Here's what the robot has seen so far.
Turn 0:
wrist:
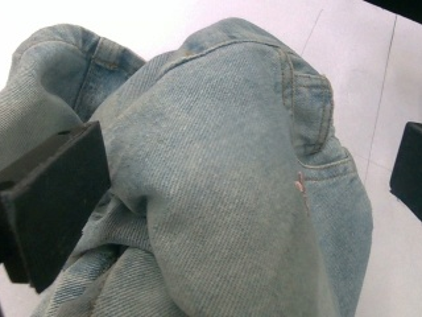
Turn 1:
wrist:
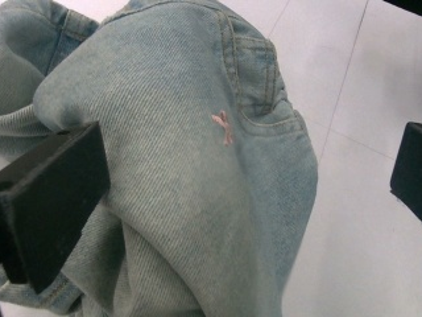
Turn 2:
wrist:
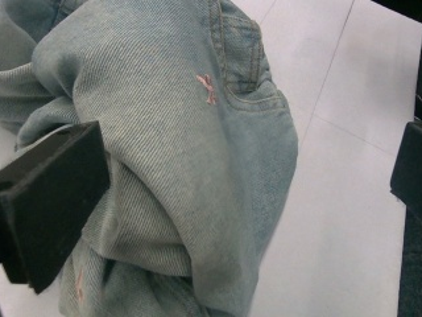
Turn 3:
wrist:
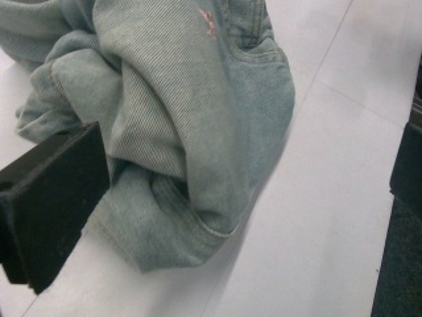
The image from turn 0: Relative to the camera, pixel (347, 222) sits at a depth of 0.16 m.
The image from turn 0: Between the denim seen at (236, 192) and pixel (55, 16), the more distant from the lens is pixel (55, 16).
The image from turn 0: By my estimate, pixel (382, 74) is 0.30 m from the camera.
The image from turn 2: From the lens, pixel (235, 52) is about 0.19 m away.
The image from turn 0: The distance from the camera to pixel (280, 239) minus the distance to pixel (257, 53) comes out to -0.04 m.
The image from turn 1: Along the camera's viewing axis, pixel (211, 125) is 0.11 m out.
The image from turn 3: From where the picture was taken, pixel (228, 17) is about 0.21 m away.
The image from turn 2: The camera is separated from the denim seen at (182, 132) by 0.11 m.
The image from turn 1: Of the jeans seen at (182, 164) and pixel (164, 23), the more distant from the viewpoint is pixel (164, 23).
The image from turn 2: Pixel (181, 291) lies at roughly 0.14 m from the camera.
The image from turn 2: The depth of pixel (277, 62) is 0.30 m.
